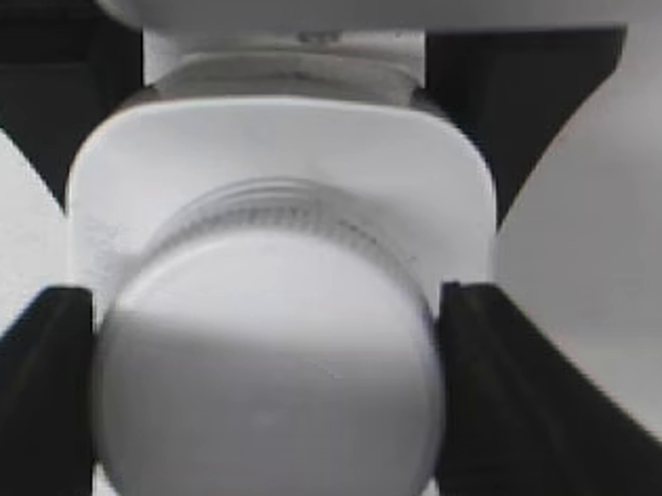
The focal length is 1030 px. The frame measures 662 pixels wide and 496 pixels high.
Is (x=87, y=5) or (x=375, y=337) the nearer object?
(x=375, y=337)

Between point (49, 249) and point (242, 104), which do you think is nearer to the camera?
point (242, 104)

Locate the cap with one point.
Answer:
(267, 423)

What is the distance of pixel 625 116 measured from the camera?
0.226m

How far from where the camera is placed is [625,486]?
8.2 centimetres

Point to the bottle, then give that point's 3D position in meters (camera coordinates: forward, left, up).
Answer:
[276, 158], at (0.126, 0.007, 0.011)

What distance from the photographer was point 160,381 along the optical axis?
104 millimetres

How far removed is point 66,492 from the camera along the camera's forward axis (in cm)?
10.5

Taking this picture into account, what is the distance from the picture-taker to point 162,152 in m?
0.125

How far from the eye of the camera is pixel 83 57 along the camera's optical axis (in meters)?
0.138

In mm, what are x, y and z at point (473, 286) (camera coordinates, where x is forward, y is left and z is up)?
(121, -16, -4)

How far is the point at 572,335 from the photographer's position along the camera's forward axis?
23.6cm

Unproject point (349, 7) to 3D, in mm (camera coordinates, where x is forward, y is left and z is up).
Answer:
(73, -1, 17)

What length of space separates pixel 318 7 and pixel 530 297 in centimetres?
17.0

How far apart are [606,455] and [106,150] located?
6.9cm

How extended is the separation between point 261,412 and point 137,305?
0.054ft

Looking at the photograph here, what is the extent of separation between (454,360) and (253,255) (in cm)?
2.6

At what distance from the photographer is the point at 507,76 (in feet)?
0.473

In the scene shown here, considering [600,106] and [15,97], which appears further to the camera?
[600,106]
